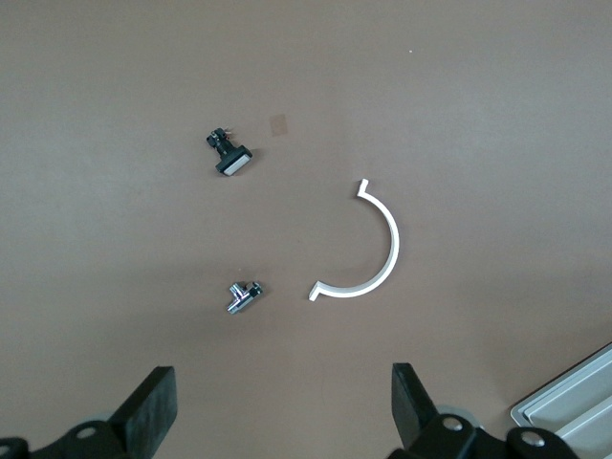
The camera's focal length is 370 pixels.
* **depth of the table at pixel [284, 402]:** 0.593 metres
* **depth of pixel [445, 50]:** 0.526 metres
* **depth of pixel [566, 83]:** 0.525 metres
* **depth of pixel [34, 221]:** 0.573 metres
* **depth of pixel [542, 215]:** 0.546 metres
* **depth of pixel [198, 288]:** 0.576 metres
